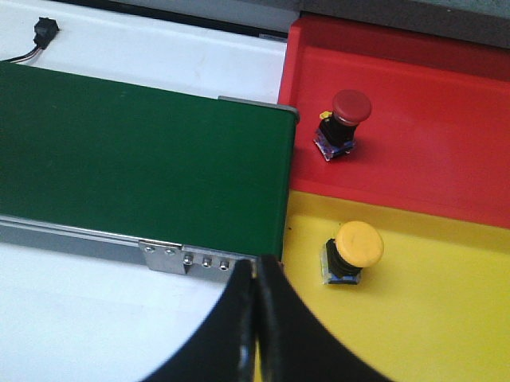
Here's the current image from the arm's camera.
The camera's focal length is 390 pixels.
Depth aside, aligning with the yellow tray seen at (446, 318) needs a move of 171 millimeters right and 170 millimeters down.
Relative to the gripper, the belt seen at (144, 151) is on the left.
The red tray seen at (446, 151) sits 405 millimeters from the gripper's fingertips.
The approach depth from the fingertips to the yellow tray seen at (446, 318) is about 195 millimeters.
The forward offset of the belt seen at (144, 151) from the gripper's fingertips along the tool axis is 229 millimeters.
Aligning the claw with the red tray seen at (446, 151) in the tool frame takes 216 millimeters right and 55 millimeters down.
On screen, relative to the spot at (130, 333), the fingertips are higher.
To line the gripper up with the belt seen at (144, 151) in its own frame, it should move 98 millimeters left and 24 millimeters down.
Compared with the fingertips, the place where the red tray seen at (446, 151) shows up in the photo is higher.
